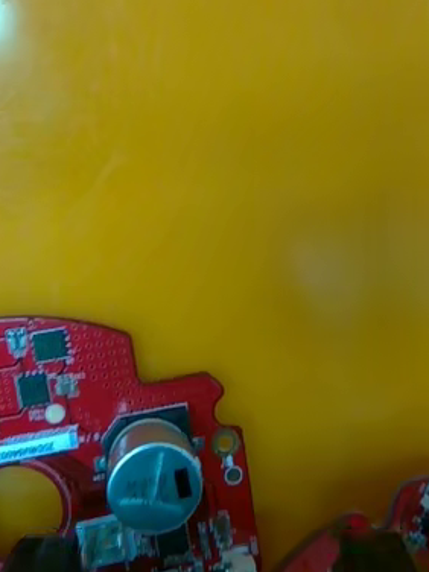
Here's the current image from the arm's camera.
- distance camera the surface at column 88, row 489
I need it in centimetres. Round it. Reply in plain English.
- About 12 centimetres.
- From where this photo was taken, how far away is the surface at column 105, row 61, in centimetres? Round it. Reply in plain English.
- I'd say 10 centimetres.
- Need depth of the surface at column 356, row 38 from the camera. I need it in centimetres. Round it. Reply in plain English.
- About 11 centimetres.
- From this vantage point, how far off is the surface at column 28, row 320, in centimetres? Round it. Reply in plain English.
- It's roughly 11 centimetres from the lens.
- Say the depth of the surface at column 98, row 510. I need it in centimetres. Round it. Reply in plain English.
- 12 centimetres from the camera.
